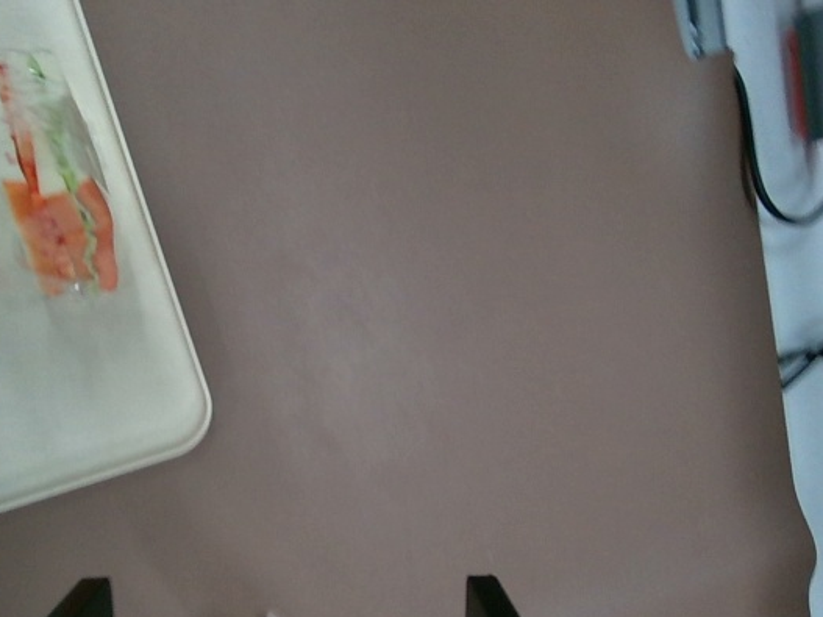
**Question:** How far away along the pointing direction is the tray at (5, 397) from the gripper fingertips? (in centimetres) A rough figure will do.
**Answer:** 24

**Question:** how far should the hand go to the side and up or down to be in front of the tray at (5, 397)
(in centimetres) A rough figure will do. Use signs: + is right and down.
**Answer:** (-21, -1)

